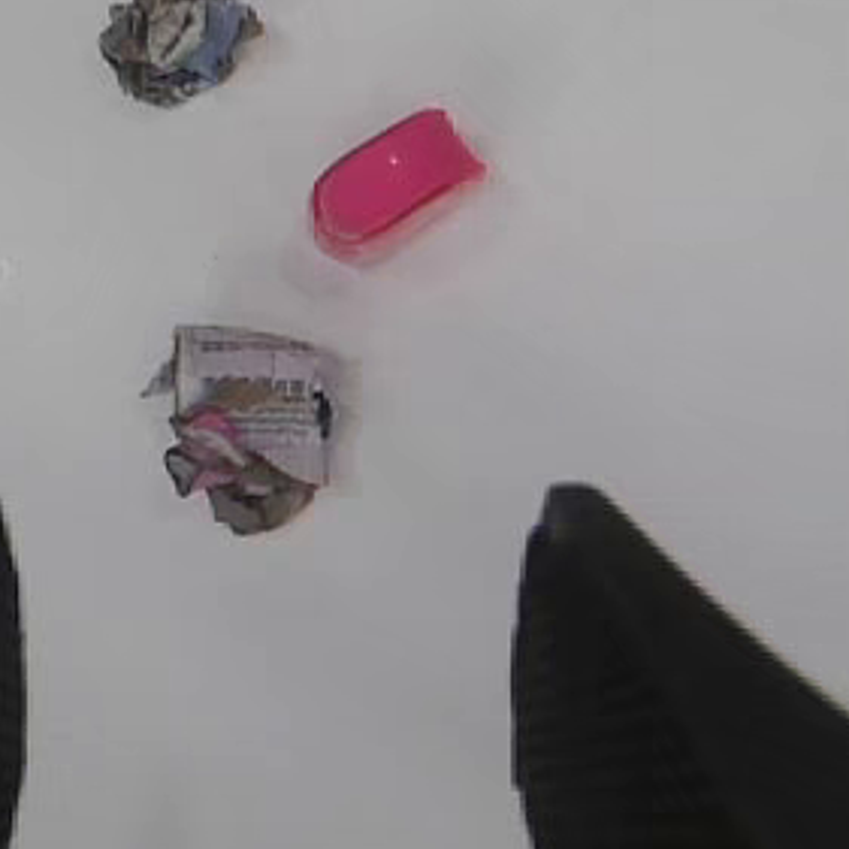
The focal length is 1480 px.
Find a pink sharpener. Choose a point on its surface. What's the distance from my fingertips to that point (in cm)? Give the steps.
Where the fingertips would meet: pixel (257, 537), depth ≈ 12.1 cm
Pink sharpener: pixel (394, 179), depth ≈ 31.2 cm
Ahead = object depth − fingertip depth = 31.2 − 12.1 = 19.1 cm
Right of the fingertips ≈ 2.7 cm
Down from the fingertips ≈ -3.5 cm
Straight-line distance = √(ahead² + right² + down²) = √(19.1² + 2.7² + (-3.5)²) = 19.6 cm
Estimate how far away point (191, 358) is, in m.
0.322
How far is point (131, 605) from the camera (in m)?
0.342
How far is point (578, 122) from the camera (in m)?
0.343
